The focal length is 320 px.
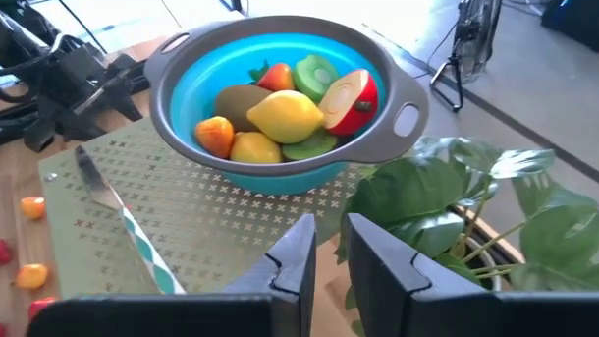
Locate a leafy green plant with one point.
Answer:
(475, 209)

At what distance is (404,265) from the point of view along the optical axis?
0.067 metres

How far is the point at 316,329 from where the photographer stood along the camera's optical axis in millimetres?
346

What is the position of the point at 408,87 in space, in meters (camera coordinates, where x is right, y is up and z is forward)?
(0.083, 0.061, 0.240)

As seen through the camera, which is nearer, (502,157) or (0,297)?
(502,157)

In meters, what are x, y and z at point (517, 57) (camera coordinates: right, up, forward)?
(1.446, 0.734, 2.061)

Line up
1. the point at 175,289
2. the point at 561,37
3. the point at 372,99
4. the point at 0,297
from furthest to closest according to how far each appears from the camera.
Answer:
the point at 561,37
the point at 0,297
the point at 372,99
the point at 175,289

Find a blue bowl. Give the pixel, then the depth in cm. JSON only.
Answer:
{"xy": [180, 82], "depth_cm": 28.2}

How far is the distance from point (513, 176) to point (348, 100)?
0.415 ft

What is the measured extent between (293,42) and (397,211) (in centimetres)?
20.8

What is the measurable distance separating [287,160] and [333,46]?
128mm

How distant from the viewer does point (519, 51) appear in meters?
2.099

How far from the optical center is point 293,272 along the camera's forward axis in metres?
0.065

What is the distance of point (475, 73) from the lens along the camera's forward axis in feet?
5.950

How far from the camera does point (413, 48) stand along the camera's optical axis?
218.4 centimetres

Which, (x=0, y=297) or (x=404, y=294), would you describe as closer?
(x=404, y=294)

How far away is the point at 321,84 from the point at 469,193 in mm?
157

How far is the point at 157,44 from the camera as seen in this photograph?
2.407 ft

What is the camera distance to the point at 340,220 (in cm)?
26.3
